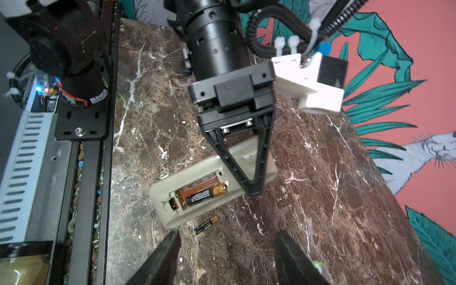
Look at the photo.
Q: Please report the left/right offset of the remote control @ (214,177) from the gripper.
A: 1.0 cm left
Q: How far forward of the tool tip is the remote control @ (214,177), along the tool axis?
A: 7.1 cm
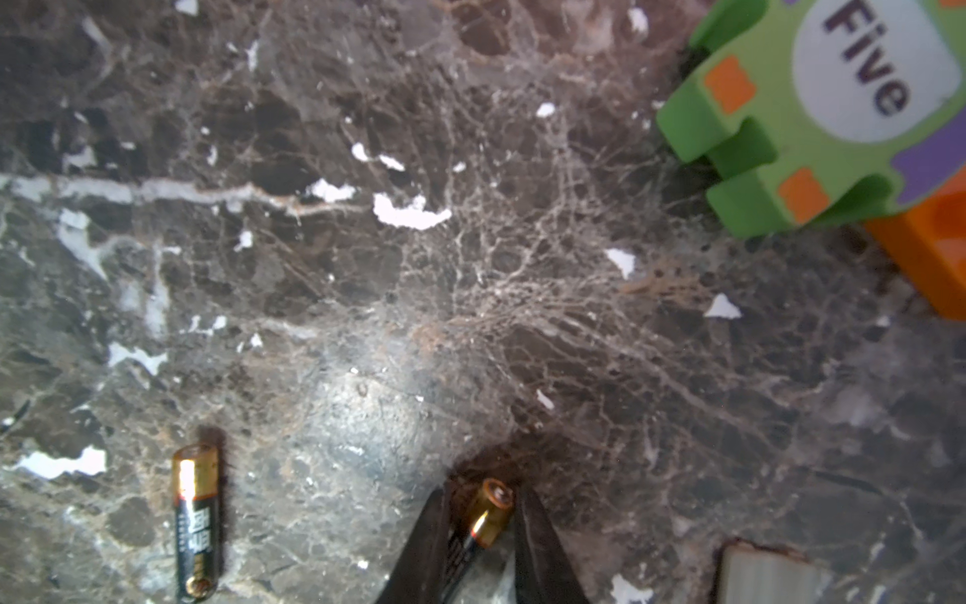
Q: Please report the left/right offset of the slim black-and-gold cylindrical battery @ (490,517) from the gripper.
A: 0.4 cm right
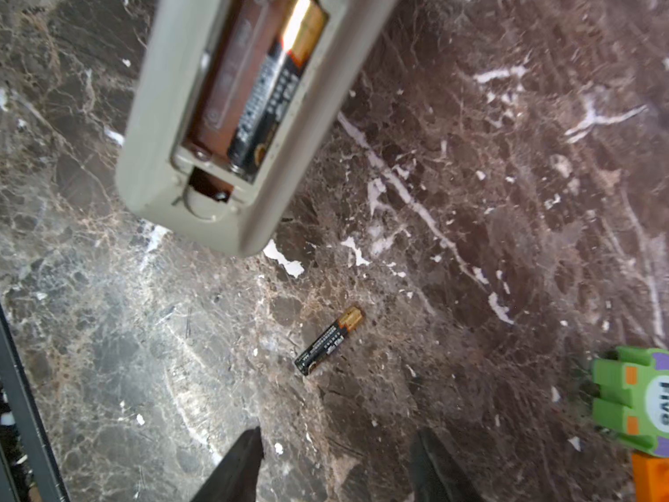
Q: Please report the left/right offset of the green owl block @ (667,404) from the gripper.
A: 18.8 cm right
